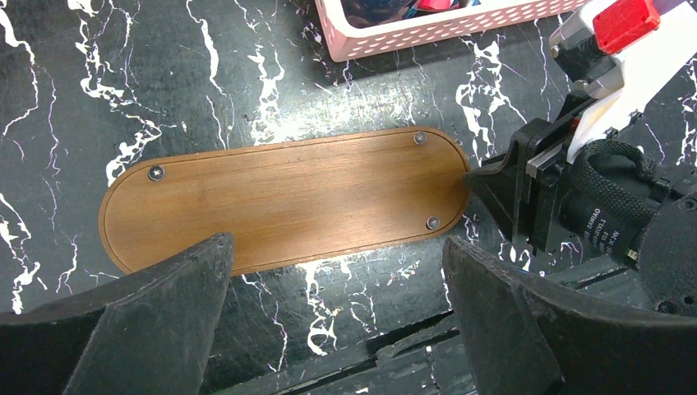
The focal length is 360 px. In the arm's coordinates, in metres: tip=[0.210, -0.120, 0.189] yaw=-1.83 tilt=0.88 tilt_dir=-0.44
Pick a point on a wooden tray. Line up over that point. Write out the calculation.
Wooden tray: at (313, 199)
Where the gripper would land: (300, 218)
Gap right in the picture ~ 0.010 m
Gap up in the picture ~ 0.015 m
Picture right, in the arm's axes = (cos(yaw), sin(yaw)) = (cos(-1.83), sin(-1.83)) = (-0.256, -0.967)
Picture up, in the arm's axes = (-sin(yaw), cos(yaw)) = (0.967, -0.256)
Move = gap right * picture right + gap up * picture up = 0.010 * (-0.256, -0.967) + 0.015 * (0.967, -0.256) = (0.012, -0.014) m
New position = tip + move = (0.210, -0.120) + (0.012, -0.014) = (0.222, -0.134) m
Length of the move = sqrt(0.012**2 + (-0.014)**2) = 0.018 m
Already lined up (within 0.02 m)? 0.018 < 0.02, so yes
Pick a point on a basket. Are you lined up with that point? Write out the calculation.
Basket: at (354, 43)
Where the gripper would land: (300, 218)
Gap right in the picture ~ 0.035 m
Gap up in the picture ~ 0.130 m
Picture right, in the arm's axes = (cos(yaw), sin(yaw)) = (cos(-1.83), sin(-1.83)) = (-0.256, -0.967)
Picture up, in the arm's axes = (-sin(yaw), cos(yaw)) = (0.967, -0.256)
Move = gap right * picture right + gap up * picture up = 0.035 * (-0.256, -0.967) + 0.130 * (0.967, -0.256) = (0.117, -0.067) m
New position = tip + move = (0.210, -0.120) + (0.117, -0.067) = (0.327, -0.187) m
Length of the move = sqrt(0.117**2 + (-0.067)**2) = 0.135 m
Lined up (within 0.02 m)? 0.135 >= 0.02, so no
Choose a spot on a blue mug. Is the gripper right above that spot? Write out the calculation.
Blue mug: at (364, 16)
Where the gripper would land: (300, 218)
Gap right in the picture ~ 0.058 m
Gap up in the picture ~ 0.179 m
Picture right, in the arm's axes = (cos(yaw), sin(yaw)) = (cos(-1.83), sin(-1.83)) = (-0.256, -0.967)
Picture up, in the arm's axes = (-sin(yaw), cos(yaw)) = (0.967, -0.256)
Move = gap right * picture right + gap up * picture up = 0.058 * (-0.256, -0.967) + 0.179 * (0.967, -0.256) = (0.158, -0.102) m
New position = tip + move = (0.210, -0.120) + (0.158, -0.102) = (0.368, -0.222) m
Length of the move = sqrt(0.158**2 + (-0.102)**2) = 0.188 m
Lined up (within 0.02 m)? 0.188 >= 0.02, so no
